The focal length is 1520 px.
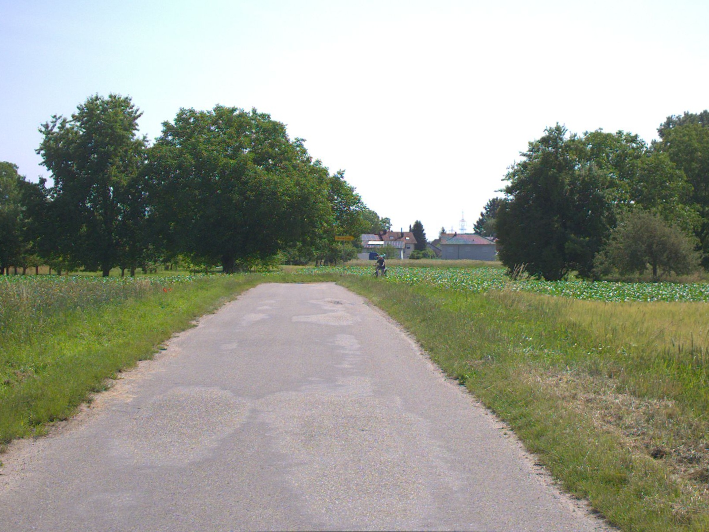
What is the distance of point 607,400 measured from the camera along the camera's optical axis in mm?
13100

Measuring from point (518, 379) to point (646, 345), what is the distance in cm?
280

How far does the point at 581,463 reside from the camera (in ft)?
32.1

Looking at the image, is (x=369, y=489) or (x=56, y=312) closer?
(x=369, y=489)

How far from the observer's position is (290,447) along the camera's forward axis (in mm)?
10873

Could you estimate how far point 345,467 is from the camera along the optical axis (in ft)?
32.7

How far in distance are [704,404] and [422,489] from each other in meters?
3.97

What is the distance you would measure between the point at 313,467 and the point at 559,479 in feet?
5.23

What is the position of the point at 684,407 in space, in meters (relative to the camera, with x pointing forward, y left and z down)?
(12.42, -2.70, 1.14)

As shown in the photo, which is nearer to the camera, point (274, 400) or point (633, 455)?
point (633, 455)

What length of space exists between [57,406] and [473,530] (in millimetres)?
6054

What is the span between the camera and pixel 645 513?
8.22 m

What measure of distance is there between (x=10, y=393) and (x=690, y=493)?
7.09 metres

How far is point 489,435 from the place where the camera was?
1173 cm

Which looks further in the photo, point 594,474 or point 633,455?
point 633,455

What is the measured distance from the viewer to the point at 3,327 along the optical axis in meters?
19.3

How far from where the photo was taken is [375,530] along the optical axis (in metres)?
7.95

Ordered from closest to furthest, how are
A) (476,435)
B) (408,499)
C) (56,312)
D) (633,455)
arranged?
(408,499), (633,455), (476,435), (56,312)

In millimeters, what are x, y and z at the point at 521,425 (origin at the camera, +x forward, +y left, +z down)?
(12254, -1351, 1279)

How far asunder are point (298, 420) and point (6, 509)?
409 centimetres

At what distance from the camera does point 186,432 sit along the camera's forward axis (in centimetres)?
1190

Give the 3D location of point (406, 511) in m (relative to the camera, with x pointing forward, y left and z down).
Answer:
(8.41, -0.29, 1.35)

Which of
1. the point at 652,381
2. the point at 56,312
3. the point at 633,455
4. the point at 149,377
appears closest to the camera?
the point at 633,455
